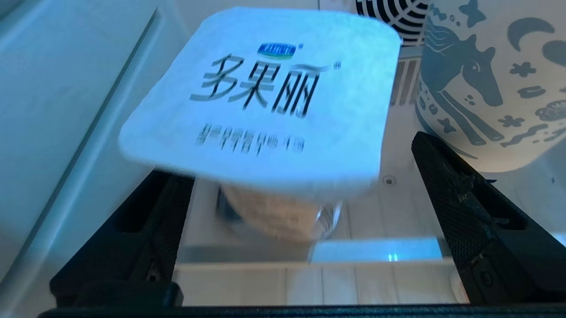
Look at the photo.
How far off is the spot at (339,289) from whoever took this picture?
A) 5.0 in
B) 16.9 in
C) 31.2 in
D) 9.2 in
D) 9.2 in
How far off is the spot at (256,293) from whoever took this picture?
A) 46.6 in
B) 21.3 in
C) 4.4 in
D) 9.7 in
D) 9.7 in
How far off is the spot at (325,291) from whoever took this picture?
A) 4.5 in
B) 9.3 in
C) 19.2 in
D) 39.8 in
B) 9.3 in
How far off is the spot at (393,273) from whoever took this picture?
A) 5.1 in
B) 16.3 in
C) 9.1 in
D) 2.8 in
C) 9.1 in
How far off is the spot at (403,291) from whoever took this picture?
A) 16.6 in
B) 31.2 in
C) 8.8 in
C) 8.8 in
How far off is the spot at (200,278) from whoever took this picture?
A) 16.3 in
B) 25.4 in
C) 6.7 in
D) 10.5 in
D) 10.5 in
